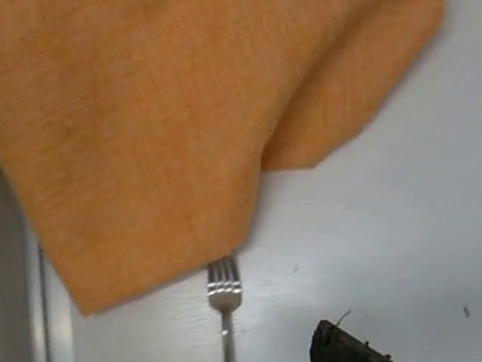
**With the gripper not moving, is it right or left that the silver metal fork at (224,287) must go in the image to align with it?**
Left.

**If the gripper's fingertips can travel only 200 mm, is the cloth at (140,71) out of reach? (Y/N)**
Y.

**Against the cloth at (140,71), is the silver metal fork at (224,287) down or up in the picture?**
Down.

